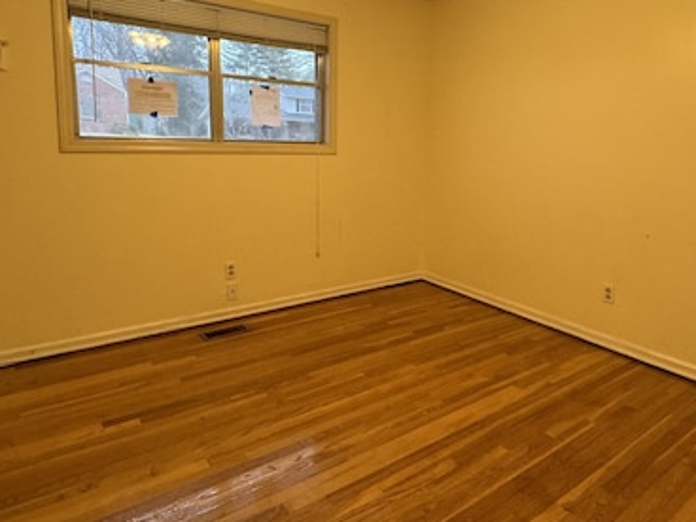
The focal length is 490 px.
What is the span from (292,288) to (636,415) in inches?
90.6

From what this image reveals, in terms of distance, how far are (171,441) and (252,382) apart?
1.67 feet

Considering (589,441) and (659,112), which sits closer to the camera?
(589,441)

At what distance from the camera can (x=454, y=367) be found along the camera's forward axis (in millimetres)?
2659

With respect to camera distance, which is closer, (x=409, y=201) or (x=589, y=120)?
(x=589, y=120)

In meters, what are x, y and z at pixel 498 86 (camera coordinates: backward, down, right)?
(-3.28, -1.25, 1.08)

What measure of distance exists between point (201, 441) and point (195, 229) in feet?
4.77

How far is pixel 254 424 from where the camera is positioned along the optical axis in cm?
224

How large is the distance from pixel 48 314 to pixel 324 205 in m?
1.73

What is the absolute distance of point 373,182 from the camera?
3.83 metres

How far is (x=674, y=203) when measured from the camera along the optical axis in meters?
2.38

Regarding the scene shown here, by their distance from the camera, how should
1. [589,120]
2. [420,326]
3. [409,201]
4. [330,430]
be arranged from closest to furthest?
[330,430] → [589,120] → [420,326] → [409,201]

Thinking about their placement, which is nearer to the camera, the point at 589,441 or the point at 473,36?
the point at 589,441

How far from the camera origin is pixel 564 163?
2.92 meters

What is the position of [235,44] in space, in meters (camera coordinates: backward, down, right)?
(-3.12, -1.39, -0.69)

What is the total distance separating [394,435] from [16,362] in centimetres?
204

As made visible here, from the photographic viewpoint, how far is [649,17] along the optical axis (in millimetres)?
2312

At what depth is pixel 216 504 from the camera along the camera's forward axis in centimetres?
181

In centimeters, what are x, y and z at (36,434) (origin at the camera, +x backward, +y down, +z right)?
(-225, 66, -120)

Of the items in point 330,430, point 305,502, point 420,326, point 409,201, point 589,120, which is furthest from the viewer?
point 409,201

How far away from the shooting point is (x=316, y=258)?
3.70 meters

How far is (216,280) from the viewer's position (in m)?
3.36

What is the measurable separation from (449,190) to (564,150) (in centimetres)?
112
